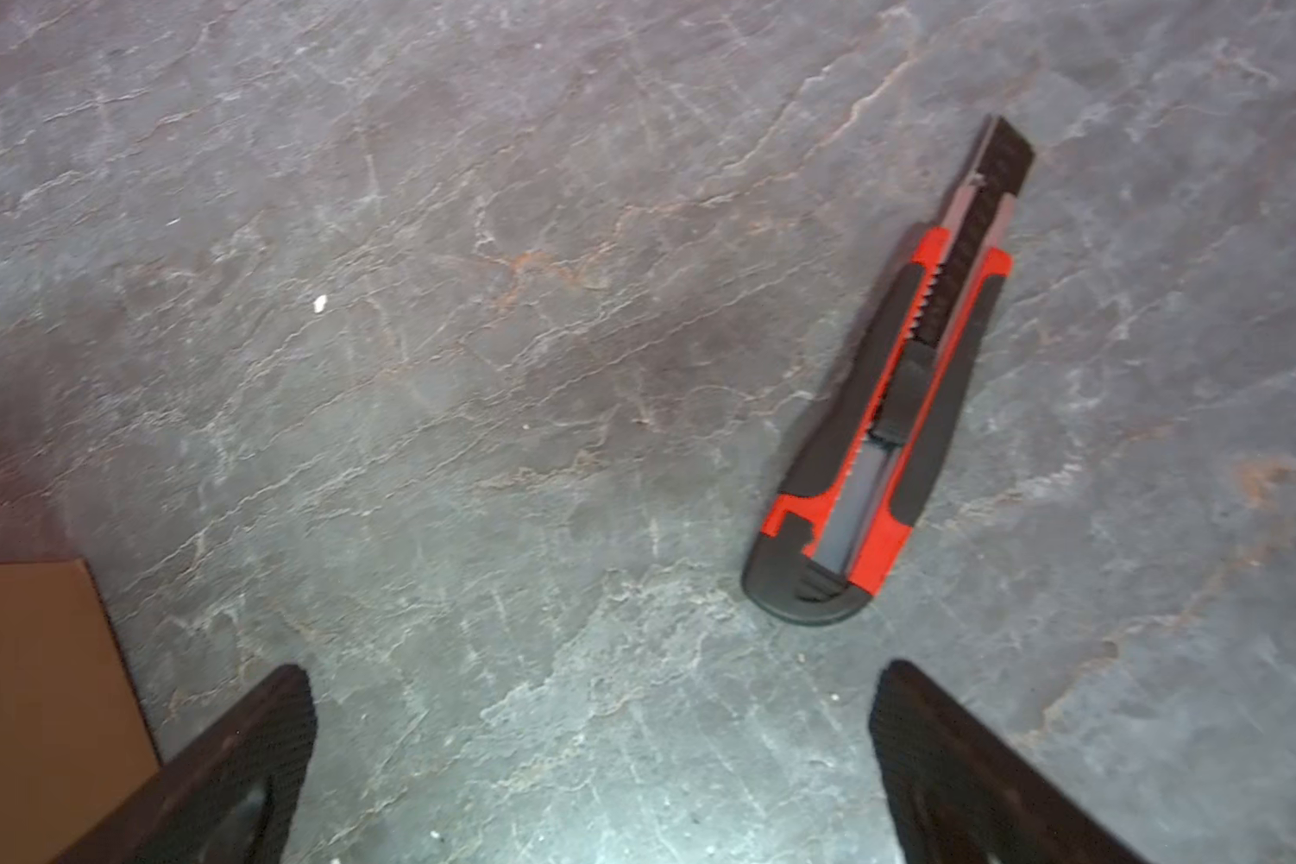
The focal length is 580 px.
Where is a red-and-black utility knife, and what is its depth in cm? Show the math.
Position in the image: (856, 488)
Endpoints: (784, 619), (1021, 187)
Apparent size = sqrt((1021 - 784)^2 + (619 - 187)^2) = 493 px
Actual size ≈ 16.7 cm
Distance from the camera = focal length * actual size / apparent size = 580 * 16.7 / 493 = 19.6 cm
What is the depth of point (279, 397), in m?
0.255
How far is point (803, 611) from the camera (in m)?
0.183
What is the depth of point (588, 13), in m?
0.271
